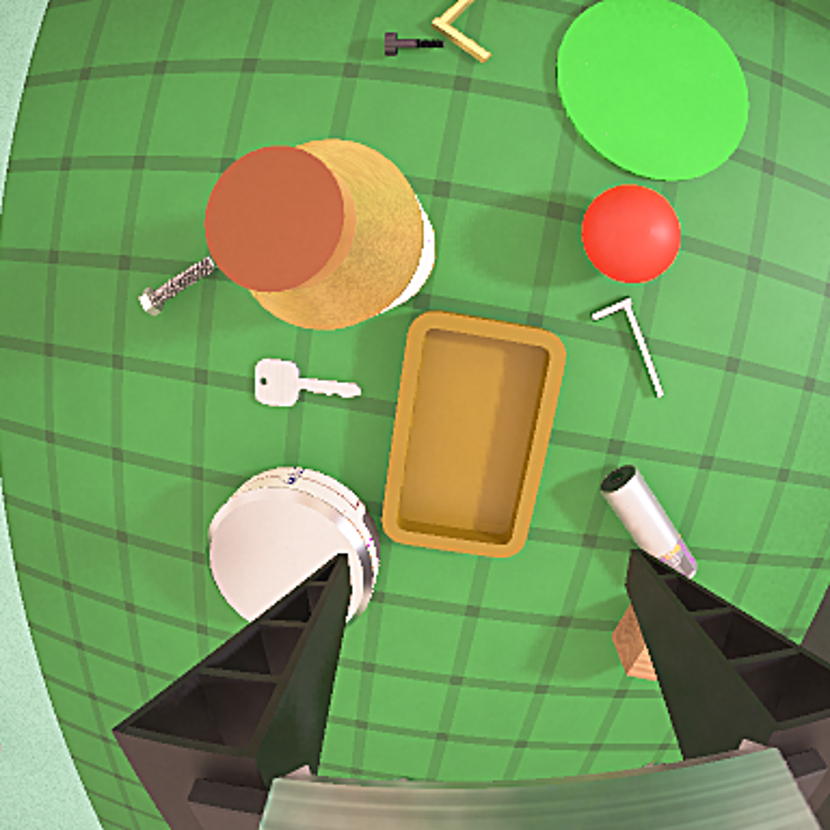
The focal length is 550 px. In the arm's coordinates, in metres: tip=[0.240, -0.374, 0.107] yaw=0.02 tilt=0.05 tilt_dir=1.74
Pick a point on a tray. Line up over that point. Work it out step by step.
Tray: pixel (470, 433)
Spot straight below the gripper: (478, 452)
Gap right in the image: about -0.004 m
Gap up in the image: about 0.009 m
Image right, in the arm's axes = (cos(yaw), sin(yaw)) = (cos(0.02), sin(0.02)) = (1.000, 0.020)
Image up, in the arm's axes = (-sin(yaw), cos(yaw)) = (-0.020, 1.000)
Move = gap right * image right + gap up * image up = -0.004 * (1.000, 0.020) + 0.009 * (-0.020, 1.000) = (-0.004, 0.009) m
Target = tip + move = (0.240, -0.374) + (-0.004, 0.009) = (0.236, -0.365) m
Distance to move = sqrt((-0.004)^2 + 0.009^2) = 0.010 m
Lined up before the move (within 0.02 m)? 0.010 < 0.02, so yes
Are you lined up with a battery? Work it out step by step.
Battery: pixel (647, 519)
Spot straight below the gripper: (478, 452)
Gap right in the image: about 0.081 m
Gap up in the image: about -0.031 m
Image right, in the arm's axes = (cos(yaw), sin(yaw)) = (cos(0.02), sin(0.02)) = (1.000, 0.020)
Image up, in the arm's axes = (-sin(yaw), cos(yaw)) = (-0.020, 1.000)
Move = gap right * image right + gap up * image up = 0.081 * (1.000, 0.020) + (-0.031) * (-0.020, 1.000) = (0.082, -0.029) m
Target = tip + move = (0.240, -0.374) + (0.082, -0.029) = (0.322, -0.403) m
Distance to move = sqrt(0.082^2 + (-0.029)^2) = 0.087 m
Lined up (within 0.02 m)? 0.087 >= 0.02, so no
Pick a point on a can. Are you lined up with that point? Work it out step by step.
Can: pixel (290, 539)
Spot straight below the gripper: (478, 452)
Gap right in the image: about -0.086 m
Gap up in the image: about -0.031 m
Image right, in the arm's axes = (cos(yaw), sin(yaw)) = (cos(0.02), sin(0.02)) = (1.000, 0.020)
Image up, in the arm's axes = (-sin(yaw), cos(yaw)) = (-0.020, 1.000)
Move = gap right * image right + gap up * image up = -0.086 * (1.000, 0.020) + (-0.031) * (-0.020, 1.000) = (-0.085, -0.033) m
Target = tip + move = (0.240, -0.374) + (-0.085, -0.033) = (0.155, -0.407) m
Distance to move = sqrt((-0.085)^2 + (-0.033)^2) = 0.091 m
Lined up (within 0.02 m)? 0.091 >= 0.02, so no
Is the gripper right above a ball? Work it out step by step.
Ball: pixel (632, 234)
Spot straight below the gripper: (478, 452)
Gap right in the image: about 0.059 m
Gap up in the image: about 0.100 m
Image right, in the arm's axes = (cos(yaw), sin(yaw)) = (cos(0.02), sin(0.02)) = (1.000, 0.020)
Image up, in the arm's axes = (-sin(yaw), cos(yaw)) = (-0.020, 1.000)
Move = gap right * image right + gap up * image up = 0.059 * (1.000, 0.020) + 0.100 * (-0.020, 1.000) = (0.057, 0.101) m
Target = tip + move = (0.240, -0.374) + (0.057, 0.101) = (0.297, -0.273) m
Distance to move = sqrt(0.057^2 + 0.101^2) = 0.116 m
Lined up (within 0.02 m)? 0.116 >= 0.02, so no
